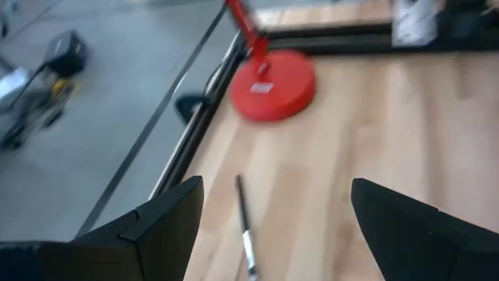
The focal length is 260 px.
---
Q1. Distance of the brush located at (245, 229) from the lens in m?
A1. 0.319 metres

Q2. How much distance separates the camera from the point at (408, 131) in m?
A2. 0.337 metres

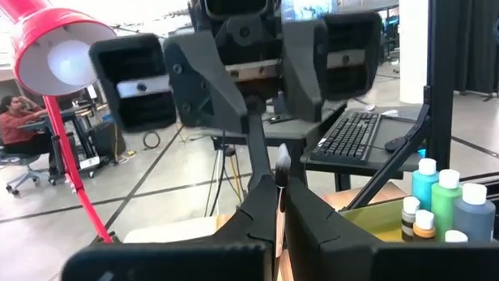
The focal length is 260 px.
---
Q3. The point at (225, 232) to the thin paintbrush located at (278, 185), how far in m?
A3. 0.040 metres

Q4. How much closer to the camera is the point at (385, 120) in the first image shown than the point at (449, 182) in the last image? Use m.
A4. 0.067 metres

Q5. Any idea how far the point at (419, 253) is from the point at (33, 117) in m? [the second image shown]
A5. 4.283 metres

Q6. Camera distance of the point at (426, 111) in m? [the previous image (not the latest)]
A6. 0.347 metres

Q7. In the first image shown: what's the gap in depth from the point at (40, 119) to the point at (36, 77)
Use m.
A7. 0.417 metres

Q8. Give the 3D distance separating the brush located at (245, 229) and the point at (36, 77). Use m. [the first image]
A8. 3.308 metres

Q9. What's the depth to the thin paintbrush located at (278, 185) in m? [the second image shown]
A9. 0.098 metres

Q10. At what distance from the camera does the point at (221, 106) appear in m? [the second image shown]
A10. 0.129 metres

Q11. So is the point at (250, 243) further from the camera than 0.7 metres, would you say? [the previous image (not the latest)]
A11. No

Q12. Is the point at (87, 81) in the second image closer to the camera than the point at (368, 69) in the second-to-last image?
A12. Yes

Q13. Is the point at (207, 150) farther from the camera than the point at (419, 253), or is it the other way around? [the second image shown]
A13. The point at (207, 150)

